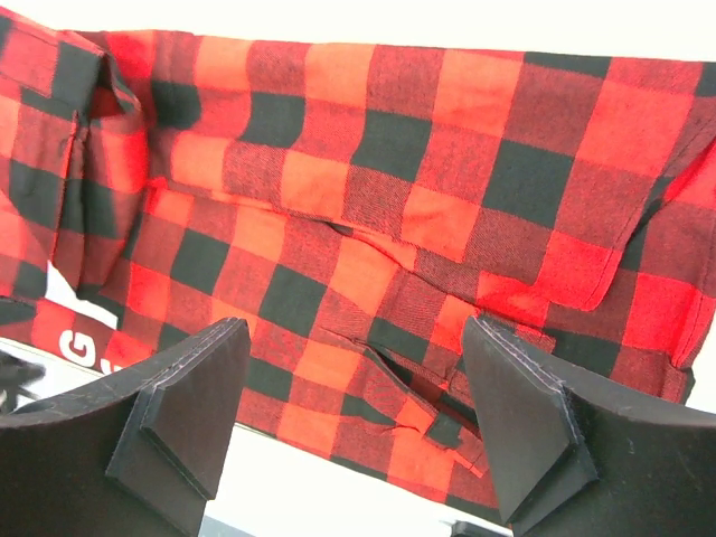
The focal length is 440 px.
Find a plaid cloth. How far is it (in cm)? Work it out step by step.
Position in the image: (351, 198)
Edge pixels: (335, 460), (366, 44)
Apparent span = √((366 − 335)² + (460 − 44)²) = 417 px
Real span ≈ 26.2 cm
Distance from the camera = focal length × real span ÷ apparent span = 440 × 26.2 ÷ 417 = 27.6 cm
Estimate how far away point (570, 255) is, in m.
0.22
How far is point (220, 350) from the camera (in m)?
0.12
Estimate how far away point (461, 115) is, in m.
0.24
